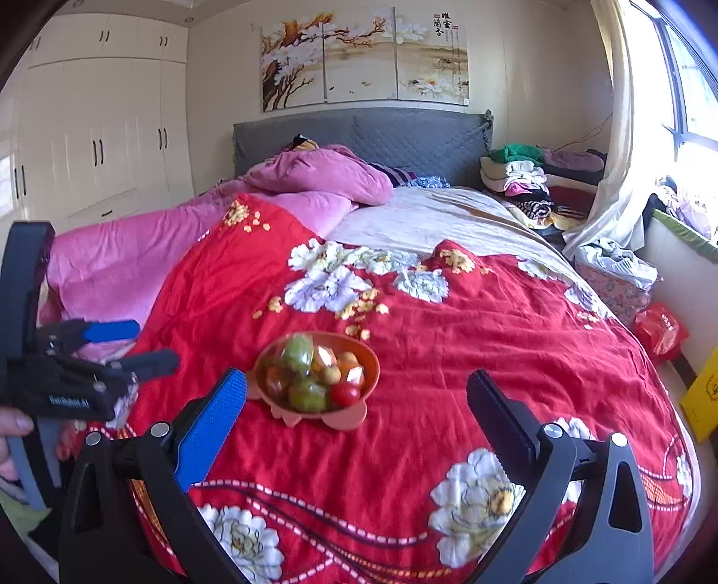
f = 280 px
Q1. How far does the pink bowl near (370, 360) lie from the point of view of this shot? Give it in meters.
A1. approx. 0.325 m

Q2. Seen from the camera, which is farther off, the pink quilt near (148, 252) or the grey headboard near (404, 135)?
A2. the grey headboard

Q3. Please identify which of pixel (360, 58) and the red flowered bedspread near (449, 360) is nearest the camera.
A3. the red flowered bedspread near (449, 360)

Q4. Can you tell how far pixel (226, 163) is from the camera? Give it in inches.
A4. approx. 88.8 in

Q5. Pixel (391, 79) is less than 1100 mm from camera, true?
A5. no

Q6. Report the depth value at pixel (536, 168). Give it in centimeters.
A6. approx. 133.4 cm

